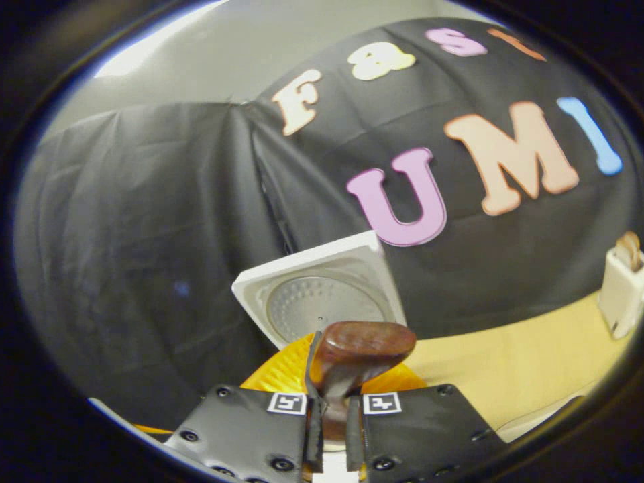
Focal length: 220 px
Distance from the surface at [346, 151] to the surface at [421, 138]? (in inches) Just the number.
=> 10
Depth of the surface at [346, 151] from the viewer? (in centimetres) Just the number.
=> 65
